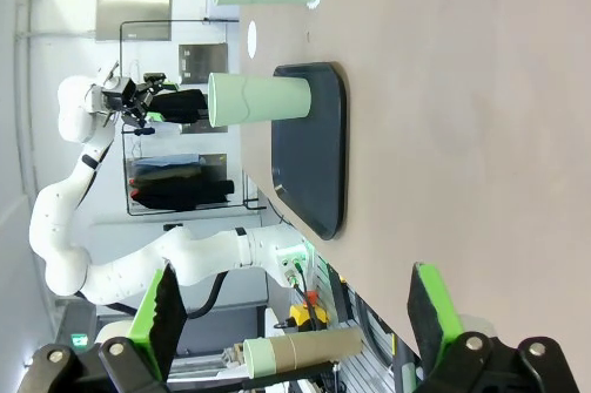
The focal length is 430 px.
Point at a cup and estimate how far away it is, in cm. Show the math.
Location: (259, 97)
Edge pixels: (207, 99), (310, 99)
Size in the image = 310 − 207 = 103 px
Real size ≈ 16.5 cm
Depth = focal length × real size ÷ size in the image = 430 × 16.5 ÷ 103 = 68.9 cm
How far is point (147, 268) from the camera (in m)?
1.042
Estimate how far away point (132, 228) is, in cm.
444.7
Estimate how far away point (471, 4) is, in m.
0.317
